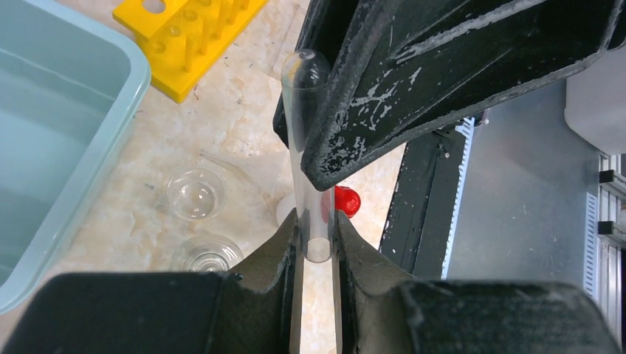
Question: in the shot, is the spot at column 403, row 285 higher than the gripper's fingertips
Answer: No.

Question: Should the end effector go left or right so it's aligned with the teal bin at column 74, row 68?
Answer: Left for the teal bin at column 74, row 68.

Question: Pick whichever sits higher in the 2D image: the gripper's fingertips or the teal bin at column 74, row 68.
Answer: In the 2D image, the teal bin at column 74, row 68 appears higher than the gripper's fingertips.

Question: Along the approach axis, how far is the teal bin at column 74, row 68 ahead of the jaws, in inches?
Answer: 7.2 in or so.

